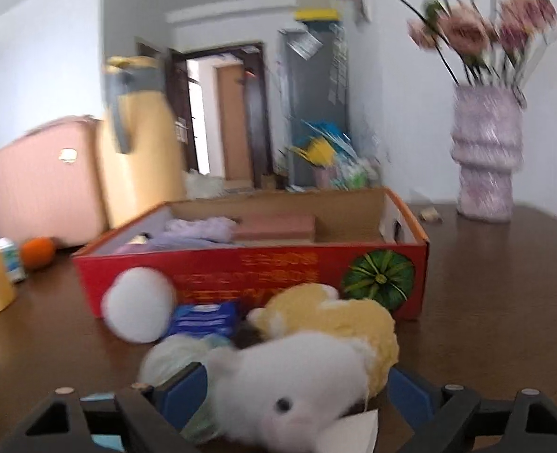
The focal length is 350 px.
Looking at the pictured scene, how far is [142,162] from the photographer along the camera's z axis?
19.56 inches

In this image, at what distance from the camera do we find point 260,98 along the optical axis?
4588 mm

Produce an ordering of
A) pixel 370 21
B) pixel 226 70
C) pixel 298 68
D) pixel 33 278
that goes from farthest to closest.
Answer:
pixel 226 70 > pixel 298 68 > pixel 370 21 > pixel 33 278

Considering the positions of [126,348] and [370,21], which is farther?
[370,21]

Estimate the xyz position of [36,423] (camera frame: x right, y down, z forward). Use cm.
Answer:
(-6.4, 4.7, 6.3)

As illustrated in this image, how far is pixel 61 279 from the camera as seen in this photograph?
0.451 meters

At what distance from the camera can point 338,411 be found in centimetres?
15.2

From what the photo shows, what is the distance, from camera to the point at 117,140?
1.516 feet

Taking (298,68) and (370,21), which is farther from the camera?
(298,68)

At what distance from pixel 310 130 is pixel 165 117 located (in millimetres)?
2472

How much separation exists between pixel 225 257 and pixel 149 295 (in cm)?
7.0

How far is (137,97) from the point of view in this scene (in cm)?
48.0

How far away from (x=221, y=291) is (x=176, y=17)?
490.5 centimetres

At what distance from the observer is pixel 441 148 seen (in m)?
1.199

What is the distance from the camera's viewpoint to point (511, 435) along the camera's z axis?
0.189 ft

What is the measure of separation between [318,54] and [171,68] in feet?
6.959

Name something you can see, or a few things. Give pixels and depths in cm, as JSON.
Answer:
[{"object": "white plush", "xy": [293, 389], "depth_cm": 14.6}]

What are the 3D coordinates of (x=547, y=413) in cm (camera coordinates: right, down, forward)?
(7.6, 4.9, 6.6)
